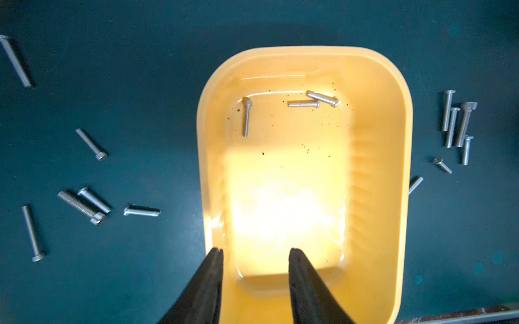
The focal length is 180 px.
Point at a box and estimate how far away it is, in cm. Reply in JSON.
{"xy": [303, 52], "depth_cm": 12.8}
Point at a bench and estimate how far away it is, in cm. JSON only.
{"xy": [112, 70], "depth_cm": 17.8}
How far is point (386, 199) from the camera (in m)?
0.165
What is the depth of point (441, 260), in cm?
22.9
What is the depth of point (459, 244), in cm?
22.8
